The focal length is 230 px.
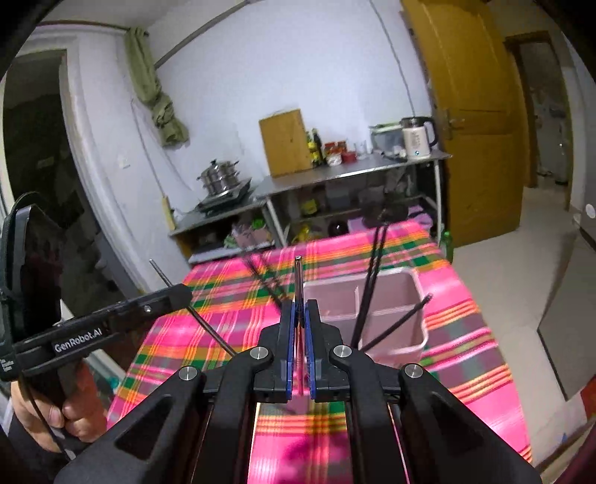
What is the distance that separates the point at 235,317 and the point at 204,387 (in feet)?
1.47

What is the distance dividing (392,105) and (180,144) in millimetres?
1655

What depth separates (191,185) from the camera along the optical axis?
172.0 centimetres

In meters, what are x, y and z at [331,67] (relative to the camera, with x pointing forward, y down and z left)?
(1.209, -1.270, -0.243)

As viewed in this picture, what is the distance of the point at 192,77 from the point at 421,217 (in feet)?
6.44

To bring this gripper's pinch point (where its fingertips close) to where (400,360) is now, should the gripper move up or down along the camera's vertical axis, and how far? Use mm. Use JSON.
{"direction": "down", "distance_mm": 84}

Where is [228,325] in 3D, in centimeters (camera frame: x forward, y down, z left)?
(47.0, 16.5, 15.1)

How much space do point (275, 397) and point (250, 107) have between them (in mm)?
1763

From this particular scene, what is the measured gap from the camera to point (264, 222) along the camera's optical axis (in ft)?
4.56

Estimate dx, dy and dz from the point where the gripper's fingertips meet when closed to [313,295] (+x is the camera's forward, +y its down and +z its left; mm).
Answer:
(172, 23, -21)

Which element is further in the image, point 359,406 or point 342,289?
point 342,289

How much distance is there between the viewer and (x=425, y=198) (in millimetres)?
1383

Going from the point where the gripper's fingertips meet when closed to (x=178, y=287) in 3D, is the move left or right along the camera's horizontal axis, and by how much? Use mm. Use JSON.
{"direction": "left", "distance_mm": 90}

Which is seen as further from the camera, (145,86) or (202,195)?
(202,195)

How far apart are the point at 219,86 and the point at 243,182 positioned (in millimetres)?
817

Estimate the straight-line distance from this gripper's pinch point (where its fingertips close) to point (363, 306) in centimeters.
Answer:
11.6

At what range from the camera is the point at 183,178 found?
1.69 metres

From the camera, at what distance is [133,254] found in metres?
1.16

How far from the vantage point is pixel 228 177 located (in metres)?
1.40

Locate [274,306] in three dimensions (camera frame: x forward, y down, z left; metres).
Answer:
(0.481, 0.119, 0.047)

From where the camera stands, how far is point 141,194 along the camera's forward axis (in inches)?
47.07

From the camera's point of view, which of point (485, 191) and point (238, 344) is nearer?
point (238, 344)

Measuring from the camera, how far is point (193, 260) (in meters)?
1.55

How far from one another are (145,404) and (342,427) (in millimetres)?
283

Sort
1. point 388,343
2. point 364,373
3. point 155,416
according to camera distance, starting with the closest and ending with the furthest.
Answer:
point 155,416, point 364,373, point 388,343

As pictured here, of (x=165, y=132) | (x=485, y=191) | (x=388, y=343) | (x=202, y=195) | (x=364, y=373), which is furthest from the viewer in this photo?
(x=202, y=195)

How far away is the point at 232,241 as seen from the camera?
57.93 inches
